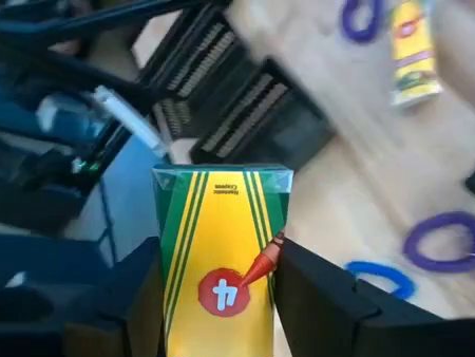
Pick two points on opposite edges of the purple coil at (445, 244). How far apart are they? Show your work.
Actual size ≈ 4.4 cm
Edges: (445, 213), (445, 271)
Size in the image = 271 − 213 = 58 px
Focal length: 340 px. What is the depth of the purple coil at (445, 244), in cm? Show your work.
Depth = focal length × actual size / size in the image = 340 × 4.4 / 58 = 25.8 cm
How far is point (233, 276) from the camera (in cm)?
9.5
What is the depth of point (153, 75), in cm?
61.4
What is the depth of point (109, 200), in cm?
254.3
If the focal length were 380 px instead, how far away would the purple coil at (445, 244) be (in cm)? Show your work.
Depth = focal length × actual size / size in the image = 380 × 4.4 / 58 = 28.8 cm
